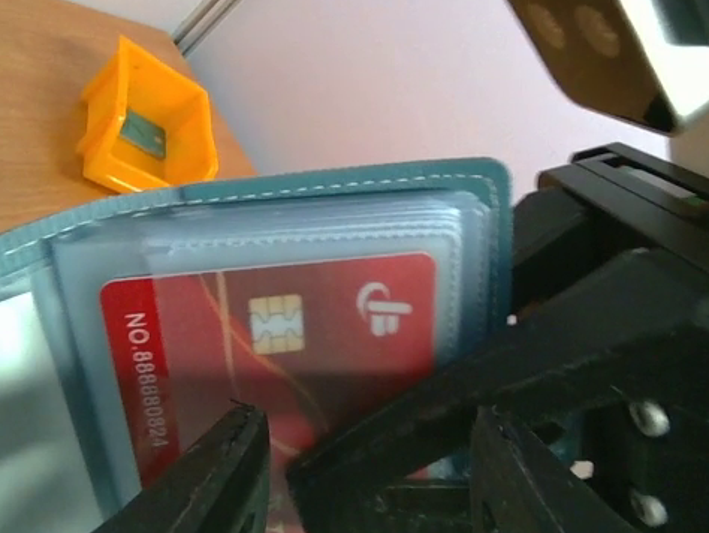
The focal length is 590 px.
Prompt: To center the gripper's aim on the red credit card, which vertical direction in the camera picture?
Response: Up.

